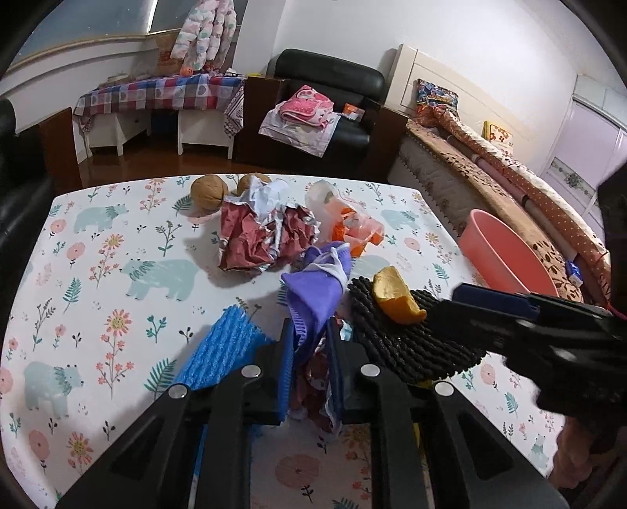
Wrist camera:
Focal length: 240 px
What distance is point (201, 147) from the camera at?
Approx. 139.2 cm
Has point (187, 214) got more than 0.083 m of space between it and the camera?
Yes
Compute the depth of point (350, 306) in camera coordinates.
Approx. 16.7 cm
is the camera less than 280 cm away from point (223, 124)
Yes
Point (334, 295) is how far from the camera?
Approx. 13.6 cm
